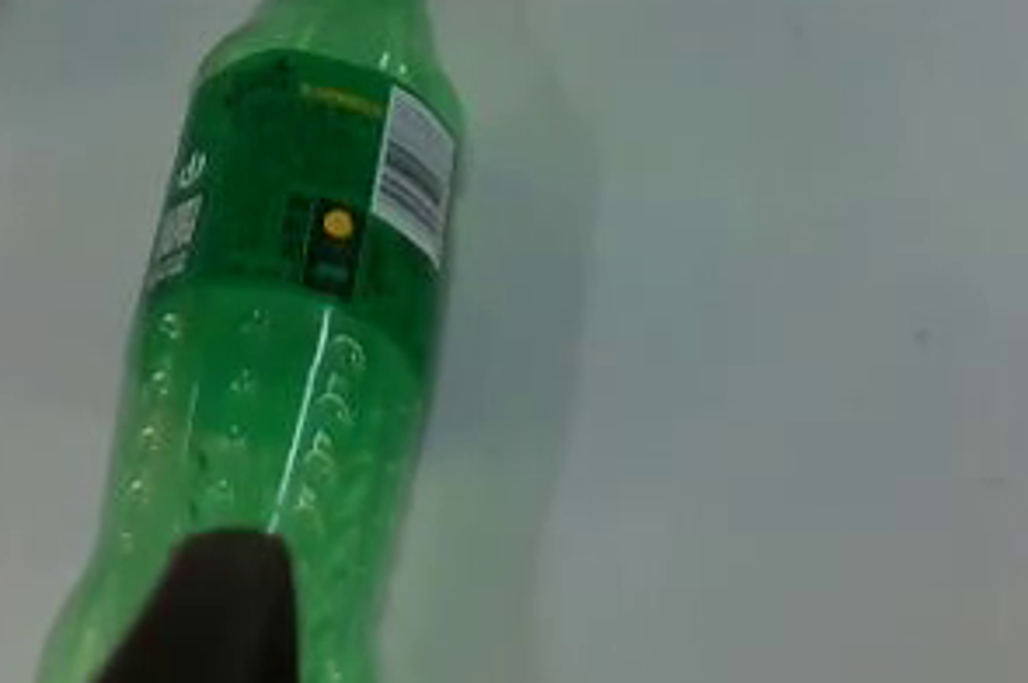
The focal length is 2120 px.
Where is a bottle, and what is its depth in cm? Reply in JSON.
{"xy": [290, 301], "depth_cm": 40.3}
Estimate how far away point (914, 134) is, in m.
0.495
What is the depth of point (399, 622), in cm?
42.4
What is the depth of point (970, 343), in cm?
45.7
